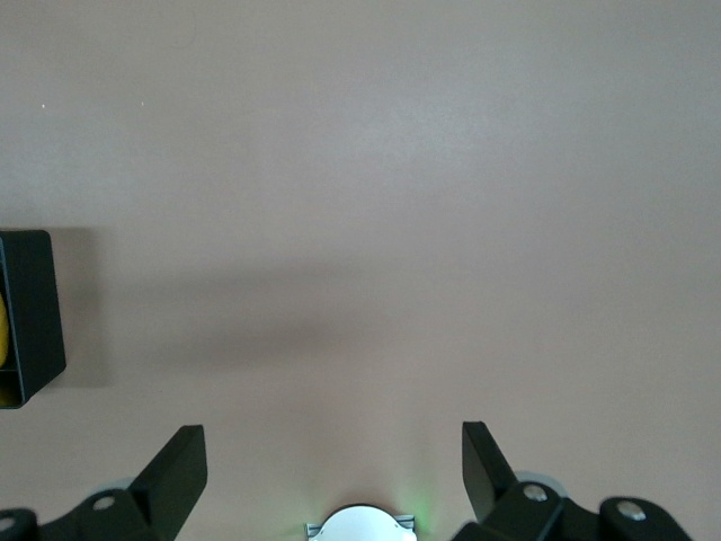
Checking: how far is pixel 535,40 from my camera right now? The distance from the camera to pixel 535,40 is 601 millimetres.
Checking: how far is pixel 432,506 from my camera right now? The distance from the camera to pixel 432,506 is 736 millimetres.
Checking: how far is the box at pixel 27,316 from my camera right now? The distance from the camera to the box at pixel 27,316 is 573 millimetres.
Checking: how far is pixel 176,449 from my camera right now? The distance from the camera to pixel 176,449 is 130 millimetres.
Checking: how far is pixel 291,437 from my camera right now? The distance from the camera to pixel 291,437 is 710 millimetres.
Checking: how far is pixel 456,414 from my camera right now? The distance from the camera to pixel 456,414 is 704 millimetres.
